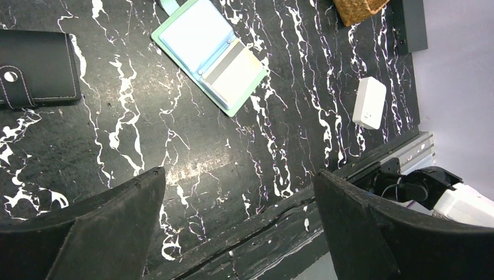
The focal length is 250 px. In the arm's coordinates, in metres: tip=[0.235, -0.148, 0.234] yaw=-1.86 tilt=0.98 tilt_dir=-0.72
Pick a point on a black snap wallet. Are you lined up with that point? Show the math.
Black snap wallet: pixel (38, 69)
Going straight down, the gripper lands at: (153, 152)
Error right in the image ≈ -0.118 m
Error up in the image ≈ 0.088 m
Image right, in the arm's axes = (cos(yaw), sin(yaw)) = (cos(-1.86), sin(-1.86)) = (-0.285, -0.958)
Image up, in the arm's axes = (-sin(yaw), cos(yaw)) = (0.958, -0.285)
Move = error right × image right + error up × image up = -0.118 × (-0.285, -0.958) + 0.088 × (0.958, -0.285) = (0.118, 0.088) m
Goal = tip + move = (0.235, -0.148) + (0.118, 0.088) = (0.353, -0.060) m
Length of the move = √(0.118² + 0.088²) = 0.147 m
Lined up (within 0.02 m)? 0.147 ≥ 0.02, so no
